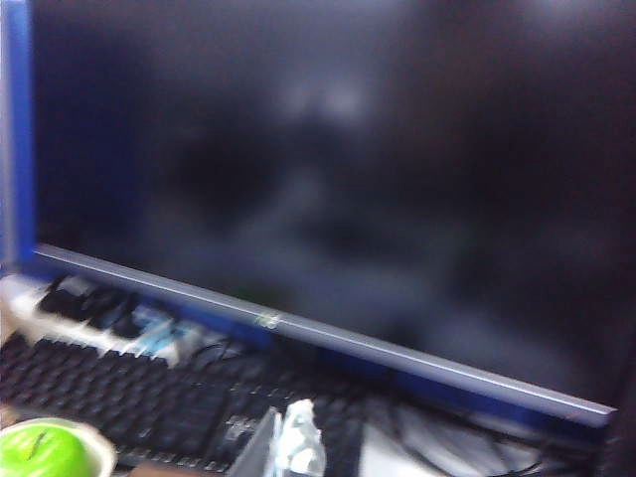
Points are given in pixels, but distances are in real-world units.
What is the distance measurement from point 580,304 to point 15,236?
0.819 metres

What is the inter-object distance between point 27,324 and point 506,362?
548mm

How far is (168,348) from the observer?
57.5cm

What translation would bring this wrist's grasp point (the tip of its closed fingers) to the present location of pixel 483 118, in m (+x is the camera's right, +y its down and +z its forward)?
(0.133, -0.129, 0.256)

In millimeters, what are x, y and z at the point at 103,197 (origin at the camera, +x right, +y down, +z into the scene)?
(-236, -43, 487)

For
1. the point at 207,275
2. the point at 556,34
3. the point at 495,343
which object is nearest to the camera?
the point at 556,34

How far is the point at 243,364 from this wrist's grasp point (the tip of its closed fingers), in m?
0.458

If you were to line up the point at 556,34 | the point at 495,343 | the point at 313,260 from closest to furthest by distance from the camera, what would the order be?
the point at 556,34 < the point at 495,343 < the point at 313,260

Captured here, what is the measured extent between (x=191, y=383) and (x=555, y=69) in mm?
446

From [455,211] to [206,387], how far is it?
31.7 cm

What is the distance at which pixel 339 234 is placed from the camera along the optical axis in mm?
413

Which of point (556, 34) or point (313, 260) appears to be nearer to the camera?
point (556, 34)

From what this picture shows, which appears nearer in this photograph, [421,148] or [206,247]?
[421,148]

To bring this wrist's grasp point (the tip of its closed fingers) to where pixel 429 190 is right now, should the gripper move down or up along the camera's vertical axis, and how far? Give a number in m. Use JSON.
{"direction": "up", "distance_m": 0.076}

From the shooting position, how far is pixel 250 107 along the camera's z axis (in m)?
0.410

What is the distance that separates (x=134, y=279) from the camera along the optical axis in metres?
0.493

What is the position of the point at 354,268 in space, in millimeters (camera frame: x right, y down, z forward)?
(28, 29, 416)

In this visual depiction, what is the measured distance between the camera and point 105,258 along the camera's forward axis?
50.6 centimetres

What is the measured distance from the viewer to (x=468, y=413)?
565 mm

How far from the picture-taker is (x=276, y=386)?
0.494m

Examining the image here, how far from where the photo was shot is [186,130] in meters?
0.436

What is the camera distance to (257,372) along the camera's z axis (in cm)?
51.2

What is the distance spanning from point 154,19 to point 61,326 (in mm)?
400

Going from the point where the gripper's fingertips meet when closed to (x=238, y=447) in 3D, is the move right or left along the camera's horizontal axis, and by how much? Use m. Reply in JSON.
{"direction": "left", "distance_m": 0.070}

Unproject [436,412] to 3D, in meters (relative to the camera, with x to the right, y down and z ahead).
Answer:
(0.138, 0.215, 0.556)

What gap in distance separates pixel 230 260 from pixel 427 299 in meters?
0.197

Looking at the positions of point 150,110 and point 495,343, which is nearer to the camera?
point 495,343
